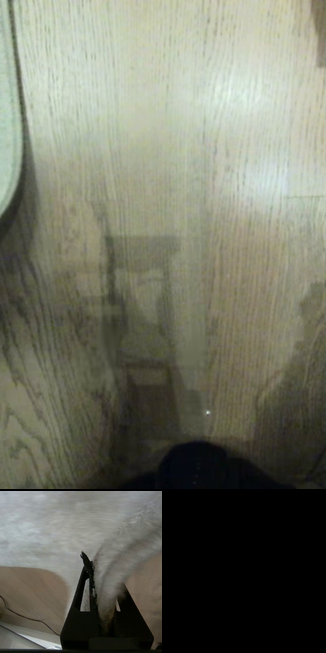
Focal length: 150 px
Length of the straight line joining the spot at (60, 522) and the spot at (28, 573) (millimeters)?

301 mm or so.

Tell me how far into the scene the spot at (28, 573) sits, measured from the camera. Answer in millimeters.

I'd estimate 546 mm.

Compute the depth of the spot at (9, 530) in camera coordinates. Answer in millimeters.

Roughly 379 mm from the viewpoint.

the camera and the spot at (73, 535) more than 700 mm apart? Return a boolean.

false

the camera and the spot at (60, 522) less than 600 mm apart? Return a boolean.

true

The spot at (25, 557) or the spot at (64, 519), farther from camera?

The spot at (25, 557), it's more distant.

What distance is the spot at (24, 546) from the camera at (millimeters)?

Its depth is about 414 mm.

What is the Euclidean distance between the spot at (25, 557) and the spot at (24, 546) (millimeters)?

~56 mm

